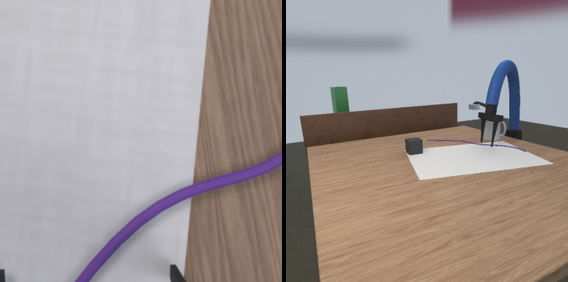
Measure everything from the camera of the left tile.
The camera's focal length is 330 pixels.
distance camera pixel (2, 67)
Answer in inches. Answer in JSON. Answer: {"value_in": 6.3}
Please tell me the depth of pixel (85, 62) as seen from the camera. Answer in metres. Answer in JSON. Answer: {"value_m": 0.164}
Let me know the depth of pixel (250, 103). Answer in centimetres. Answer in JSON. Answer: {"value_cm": 17.0}
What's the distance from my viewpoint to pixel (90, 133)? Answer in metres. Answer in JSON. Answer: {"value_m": 0.163}
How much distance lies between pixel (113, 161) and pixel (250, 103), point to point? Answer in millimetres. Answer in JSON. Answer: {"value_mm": 73}
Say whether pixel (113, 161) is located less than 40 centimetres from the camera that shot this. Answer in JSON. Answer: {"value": true}
